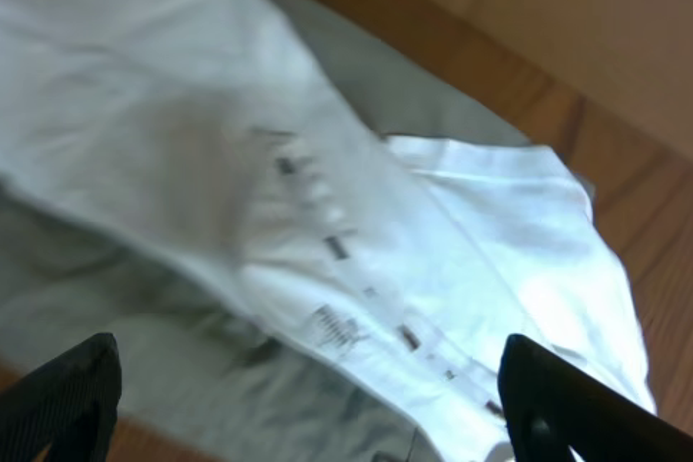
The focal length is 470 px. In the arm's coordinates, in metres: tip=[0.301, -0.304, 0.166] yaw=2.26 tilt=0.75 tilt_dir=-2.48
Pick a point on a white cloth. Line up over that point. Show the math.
White cloth: pixel (103, 67)
Going straight down, the gripper lands at: (301, 364)
Gap right in the image ≈ -0.118 m
Gap up in the image ≈ 0.166 m
Image right, in the arm's axes = (cos(yaw), sin(yaw)) = (cos(2.26), sin(2.26)) = (-0.636, 0.772)
Image up, in the arm's axes = (-sin(yaw), cos(yaw)) = (-0.772, -0.636)
Move = gap right × image right + gap up × image up = -0.118 × (-0.636, 0.772) + 0.166 × (-0.772, -0.636) = (-0.053, -0.197) m
Goal = tip + move = (0.301, -0.304) + (-0.053, -0.197) = (0.248, -0.501) m
Distance to move = √((-0.053)² + (-0.197)²) = 0.204 m
Lined up already (within 0.02 m)? 0.204 ≥ 0.02, so no
